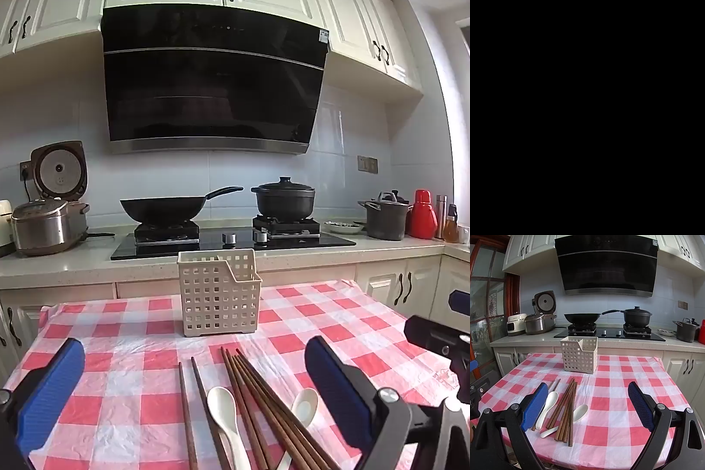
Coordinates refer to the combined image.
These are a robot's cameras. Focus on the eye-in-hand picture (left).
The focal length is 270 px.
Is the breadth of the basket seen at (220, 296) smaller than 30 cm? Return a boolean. True
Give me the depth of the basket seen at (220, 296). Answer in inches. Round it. Approximately 19 in.
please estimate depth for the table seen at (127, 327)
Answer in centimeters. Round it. Somewhere near 54 cm.
